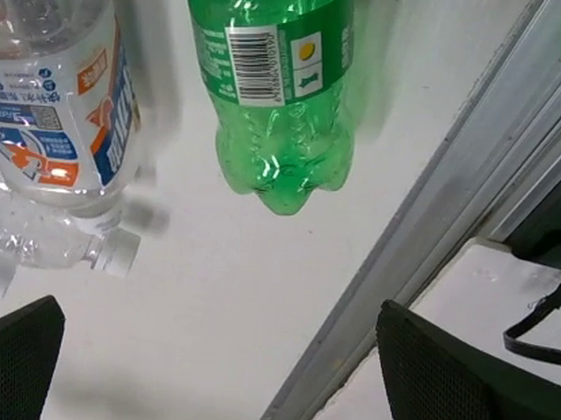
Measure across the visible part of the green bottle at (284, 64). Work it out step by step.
True span ≈ 5.4 cm
Opposite edges: (201, 64), (350, 64)
Span in the image = 350 - 201 = 149 px
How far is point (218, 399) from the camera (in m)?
0.606
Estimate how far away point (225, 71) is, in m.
0.186
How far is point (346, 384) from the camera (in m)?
0.505
